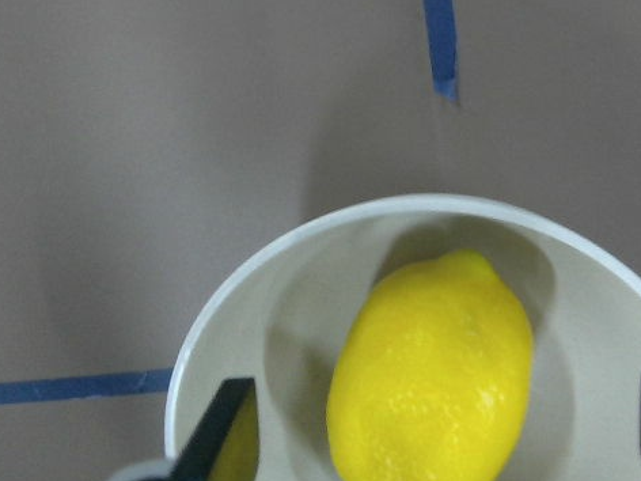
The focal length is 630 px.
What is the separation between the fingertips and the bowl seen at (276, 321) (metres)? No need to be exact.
About 0.08 m.

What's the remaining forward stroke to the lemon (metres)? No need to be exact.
0.02 m or so.

